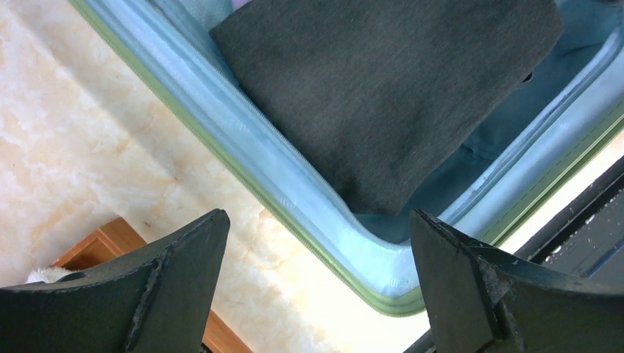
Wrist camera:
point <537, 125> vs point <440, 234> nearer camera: point <440, 234>
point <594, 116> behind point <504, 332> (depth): 21.8 cm
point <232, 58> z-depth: 24.6 cm
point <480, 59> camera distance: 25.7 cm
